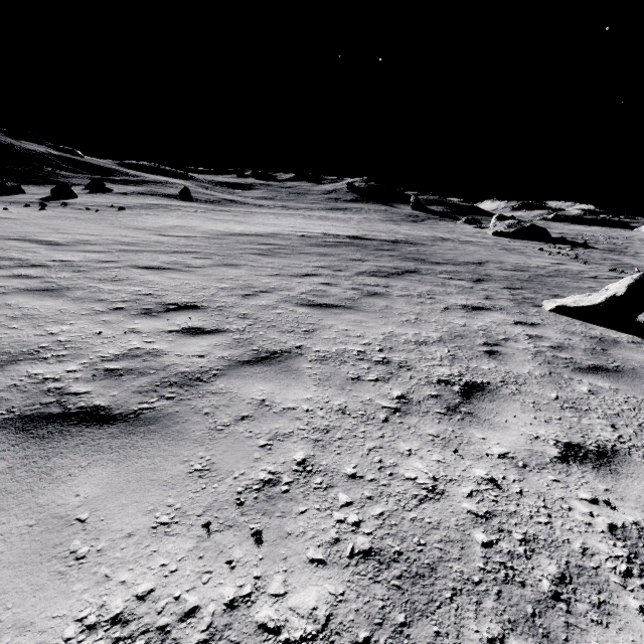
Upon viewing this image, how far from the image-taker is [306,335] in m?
4.36

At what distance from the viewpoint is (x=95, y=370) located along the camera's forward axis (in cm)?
293

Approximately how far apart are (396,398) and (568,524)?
4.74 ft

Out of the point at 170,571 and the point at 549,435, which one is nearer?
the point at 170,571

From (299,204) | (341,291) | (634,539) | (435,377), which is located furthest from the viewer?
(299,204)

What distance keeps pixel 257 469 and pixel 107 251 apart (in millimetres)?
9146

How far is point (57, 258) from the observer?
24.3 feet

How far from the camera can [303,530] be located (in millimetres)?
1647

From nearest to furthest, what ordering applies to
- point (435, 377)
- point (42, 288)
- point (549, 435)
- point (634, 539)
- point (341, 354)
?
point (634, 539) < point (549, 435) < point (435, 377) < point (341, 354) < point (42, 288)

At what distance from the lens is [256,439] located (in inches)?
90.0

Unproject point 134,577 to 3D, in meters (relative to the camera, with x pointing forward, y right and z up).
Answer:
(1.36, -0.79, -1.08)

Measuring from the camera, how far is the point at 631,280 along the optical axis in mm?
6586

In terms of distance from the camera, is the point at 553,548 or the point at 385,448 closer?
the point at 553,548

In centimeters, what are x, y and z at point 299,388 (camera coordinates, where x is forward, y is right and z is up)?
(302, -21, -63)

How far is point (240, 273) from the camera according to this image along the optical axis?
7.85 meters

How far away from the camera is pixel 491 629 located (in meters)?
1.31

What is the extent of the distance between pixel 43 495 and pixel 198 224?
1844 centimetres

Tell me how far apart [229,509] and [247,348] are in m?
2.19

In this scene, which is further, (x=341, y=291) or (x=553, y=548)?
(x=341, y=291)

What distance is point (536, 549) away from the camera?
1681 millimetres

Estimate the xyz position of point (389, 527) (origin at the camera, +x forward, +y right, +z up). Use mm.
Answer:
(1716, 362, -1097)

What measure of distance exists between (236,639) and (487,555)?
48.2 inches

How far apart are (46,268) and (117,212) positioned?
16896mm
